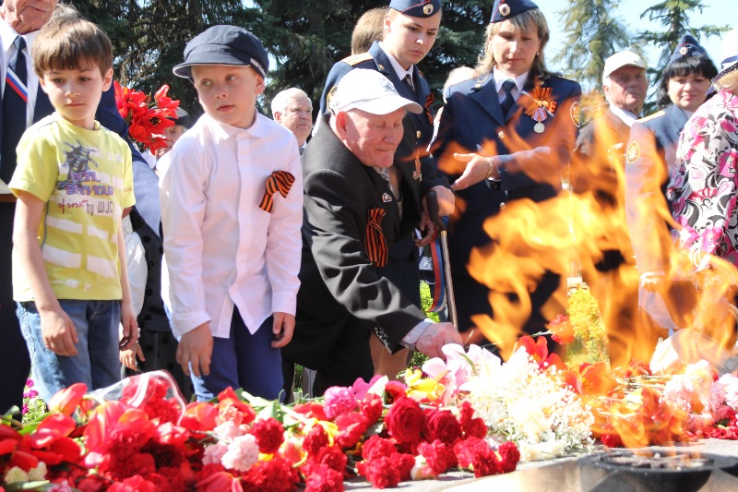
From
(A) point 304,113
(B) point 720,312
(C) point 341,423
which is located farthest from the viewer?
(A) point 304,113

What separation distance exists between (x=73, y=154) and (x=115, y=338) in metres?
0.71

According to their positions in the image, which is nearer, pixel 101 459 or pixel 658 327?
pixel 101 459

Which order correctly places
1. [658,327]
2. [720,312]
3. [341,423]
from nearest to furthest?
1. [341,423]
2. [720,312]
3. [658,327]

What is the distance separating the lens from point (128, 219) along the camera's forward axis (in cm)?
489

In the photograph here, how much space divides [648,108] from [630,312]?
759 inches

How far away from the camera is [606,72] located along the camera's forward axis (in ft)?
21.6

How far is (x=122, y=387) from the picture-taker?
2.76 meters

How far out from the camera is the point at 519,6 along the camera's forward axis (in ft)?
16.9

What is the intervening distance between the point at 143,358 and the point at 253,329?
1275mm

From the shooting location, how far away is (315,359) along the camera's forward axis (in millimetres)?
4461

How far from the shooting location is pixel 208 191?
12.5ft

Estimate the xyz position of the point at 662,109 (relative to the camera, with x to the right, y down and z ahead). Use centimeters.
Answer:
(193, -90, 628)

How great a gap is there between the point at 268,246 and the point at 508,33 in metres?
1.99

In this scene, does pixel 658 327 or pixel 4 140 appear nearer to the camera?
pixel 4 140

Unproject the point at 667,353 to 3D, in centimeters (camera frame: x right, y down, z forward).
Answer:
(129, 46, 416)

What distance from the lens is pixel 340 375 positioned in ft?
14.8

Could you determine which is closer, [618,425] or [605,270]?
[618,425]

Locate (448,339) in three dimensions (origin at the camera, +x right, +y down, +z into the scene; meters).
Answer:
(0.29, 0.34, 3.47)

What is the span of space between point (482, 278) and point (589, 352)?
70 centimetres

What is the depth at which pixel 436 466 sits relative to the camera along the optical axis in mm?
2732

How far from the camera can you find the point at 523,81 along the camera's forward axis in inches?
203

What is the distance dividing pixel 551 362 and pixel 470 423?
604mm
